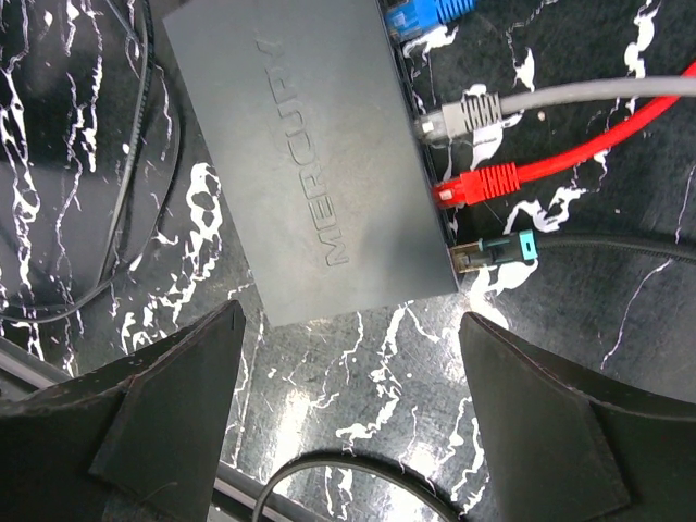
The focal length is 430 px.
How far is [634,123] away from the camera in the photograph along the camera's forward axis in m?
0.155

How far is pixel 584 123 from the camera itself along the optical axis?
0.170 meters

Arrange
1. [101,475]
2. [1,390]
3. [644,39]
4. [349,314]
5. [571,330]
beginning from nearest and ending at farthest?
[101,475], [644,39], [571,330], [349,314], [1,390]

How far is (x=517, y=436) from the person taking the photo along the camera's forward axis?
0.097 metres

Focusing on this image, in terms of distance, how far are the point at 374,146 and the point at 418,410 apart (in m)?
0.142

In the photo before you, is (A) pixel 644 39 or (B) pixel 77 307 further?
(B) pixel 77 307

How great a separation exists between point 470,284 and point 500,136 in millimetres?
68

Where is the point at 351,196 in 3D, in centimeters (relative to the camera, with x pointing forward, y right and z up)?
(18.8, 0.0, 3.0)

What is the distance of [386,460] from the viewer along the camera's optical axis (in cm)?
24.8

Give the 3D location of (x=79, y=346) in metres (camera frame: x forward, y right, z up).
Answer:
(0.326, -0.211, -0.062)

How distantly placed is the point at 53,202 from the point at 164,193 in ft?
0.338

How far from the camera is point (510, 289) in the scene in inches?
7.77

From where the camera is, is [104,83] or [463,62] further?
[104,83]

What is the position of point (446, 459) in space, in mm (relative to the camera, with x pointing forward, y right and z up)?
(233, 52, -107)

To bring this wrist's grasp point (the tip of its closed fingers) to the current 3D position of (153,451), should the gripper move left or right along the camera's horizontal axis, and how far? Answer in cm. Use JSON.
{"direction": "left", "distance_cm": 3.8}

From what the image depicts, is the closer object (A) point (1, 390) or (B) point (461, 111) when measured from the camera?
(B) point (461, 111)

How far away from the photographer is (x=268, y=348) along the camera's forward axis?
0.259 metres

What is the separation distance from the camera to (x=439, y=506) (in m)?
0.239

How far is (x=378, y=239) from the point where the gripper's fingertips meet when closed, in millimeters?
51

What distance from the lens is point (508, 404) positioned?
102 mm

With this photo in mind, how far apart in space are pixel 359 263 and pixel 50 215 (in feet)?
0.801

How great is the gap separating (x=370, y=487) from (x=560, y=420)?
0.696ft

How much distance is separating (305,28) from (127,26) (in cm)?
12.7

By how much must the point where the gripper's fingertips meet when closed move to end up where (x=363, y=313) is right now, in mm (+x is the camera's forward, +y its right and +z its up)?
(79, 8, -6)

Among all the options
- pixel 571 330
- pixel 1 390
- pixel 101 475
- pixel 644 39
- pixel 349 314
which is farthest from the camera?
pixel 1 390

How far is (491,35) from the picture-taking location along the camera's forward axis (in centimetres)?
17.4

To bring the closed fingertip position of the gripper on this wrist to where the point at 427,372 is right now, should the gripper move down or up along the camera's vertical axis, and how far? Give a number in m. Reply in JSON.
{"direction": "down", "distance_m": 0.037}
